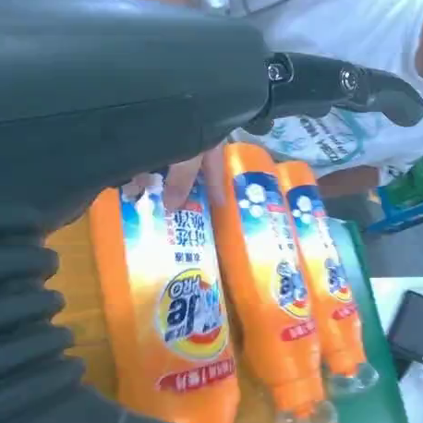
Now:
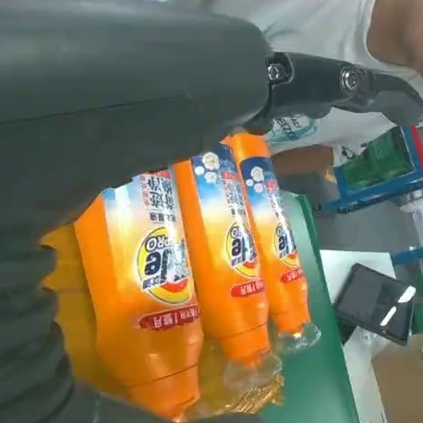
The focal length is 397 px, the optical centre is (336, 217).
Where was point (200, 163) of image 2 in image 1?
[245, 195]
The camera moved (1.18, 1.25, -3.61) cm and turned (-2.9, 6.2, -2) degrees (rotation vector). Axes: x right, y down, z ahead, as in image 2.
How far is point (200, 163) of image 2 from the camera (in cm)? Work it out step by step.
In image 1: (245, 195)
Lens distortion: small
With the camera's turn undone = (245, 195) rotated by (2.9, -6.2, 2) degrees = (199, 170)
Disparity in y = 170 - 163 = 7 px, too small to triangulate
Estimated depth ~ 40.7 cm
